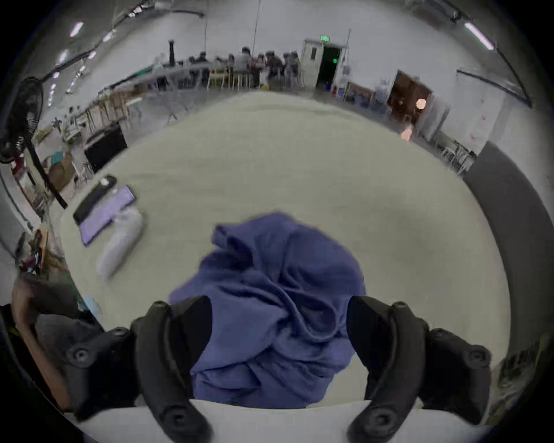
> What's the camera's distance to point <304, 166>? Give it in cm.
37.8 cm
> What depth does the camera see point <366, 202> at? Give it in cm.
33.0 cm
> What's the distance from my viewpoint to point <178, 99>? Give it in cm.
274.5 cm
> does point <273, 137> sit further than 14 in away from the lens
yes
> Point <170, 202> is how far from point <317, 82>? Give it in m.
7.734 m
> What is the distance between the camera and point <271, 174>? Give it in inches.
13.6 in
